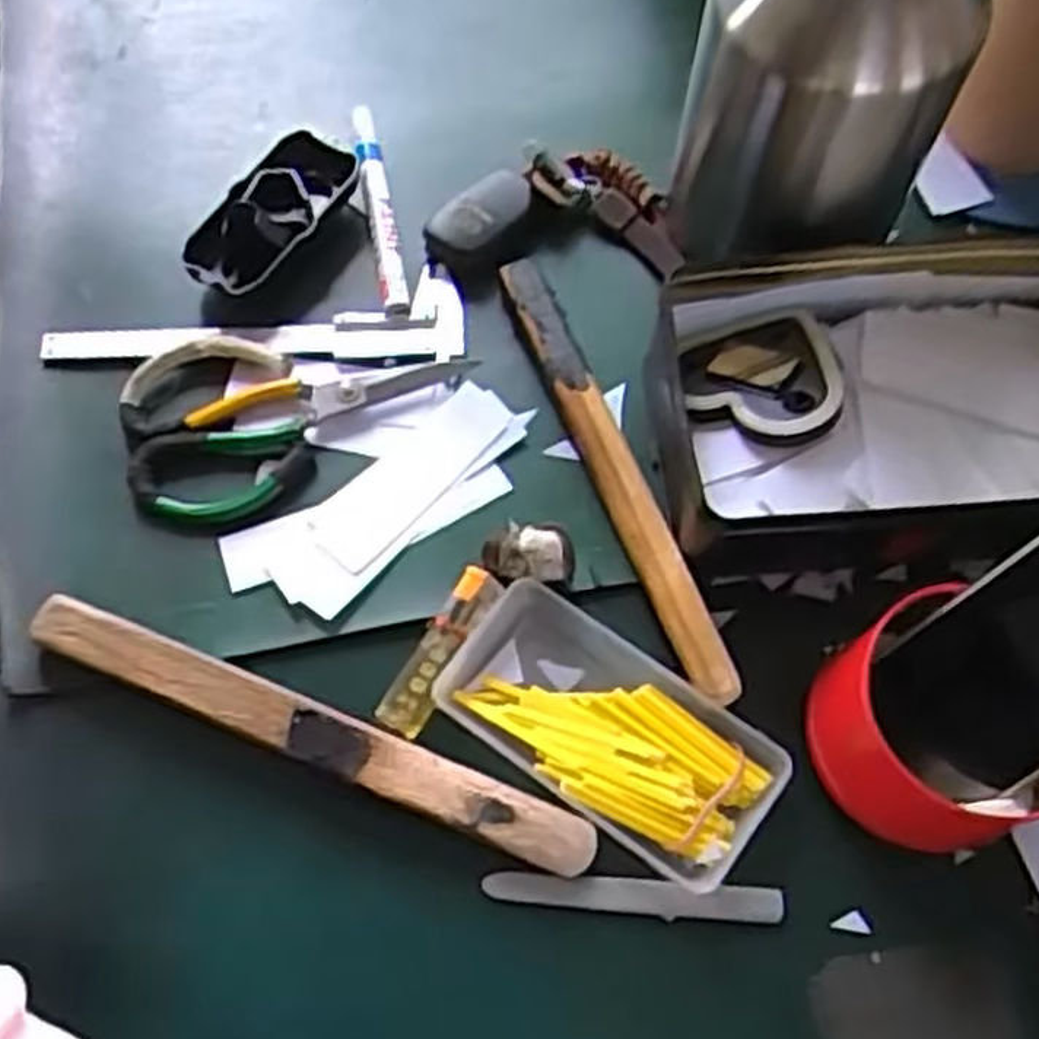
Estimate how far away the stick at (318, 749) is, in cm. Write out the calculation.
Opposite edges: (38, 611), (594, 858)
Real size ~ 28.2 cm
Size in the image = sqrt((594 - 38)**2 + (858 - 611)**2) = 608 px
Focal length ~ 1100 px
Distance from the camera = focal length * real size / size in the image = 1100 * 28.2 / 608 = 51.0 cm
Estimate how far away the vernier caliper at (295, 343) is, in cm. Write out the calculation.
Opposite edges: (42, 337), (465, 312)
Real size ~ 23.1 cm
Size in the image = sqrt((465 - 42)**2 + (337 - 312)**2) = 424 px
Distance from the camera = focal length * real size / size in the image = 1100 * 23.1 / 424 = 59.9 cm
